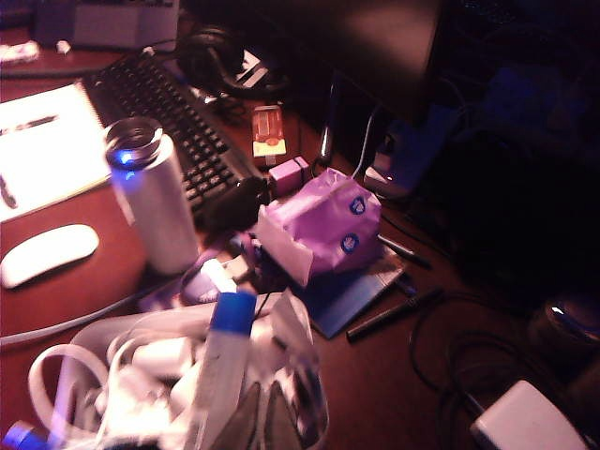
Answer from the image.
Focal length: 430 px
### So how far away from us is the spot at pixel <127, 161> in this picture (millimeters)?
411 mm.

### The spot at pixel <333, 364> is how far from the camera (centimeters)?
47.0 cm.

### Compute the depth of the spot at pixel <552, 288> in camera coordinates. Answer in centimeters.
53.4 cm.

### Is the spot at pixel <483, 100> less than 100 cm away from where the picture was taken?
Yes.

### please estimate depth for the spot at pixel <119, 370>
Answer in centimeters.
39.8 cm.

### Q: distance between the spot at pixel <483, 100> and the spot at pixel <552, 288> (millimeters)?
356 mm.

